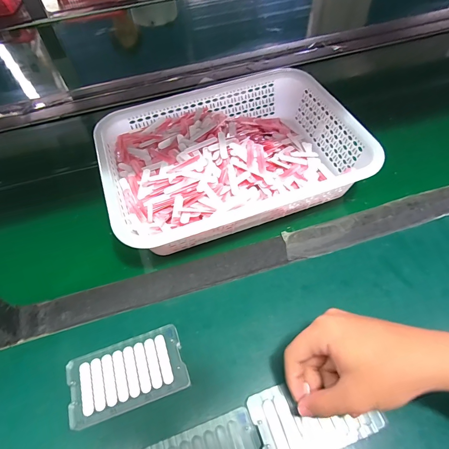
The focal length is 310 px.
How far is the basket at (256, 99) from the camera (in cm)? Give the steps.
Edge pixels: (109, 223), (379, 142)
Real size: about 42.8 cm
Size in pixels = sqrt((379 - 109)^2 + (223 - 142)^2) = 282 px
Depth = focal length * real size / size in pixels = 310 * 42.8 / 282 = 47.0 cm
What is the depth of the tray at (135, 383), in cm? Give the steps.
Edge pixels: (68, 407), (185, 364)
Real size: about 13.5 cm
Size in pixels = sqrt((185 - 68)^2 + (407 - 364)^2) = 125 px
Depth = focal length * real size / size in pixels = 310 * 13.5 / 125 = 33.5 cm
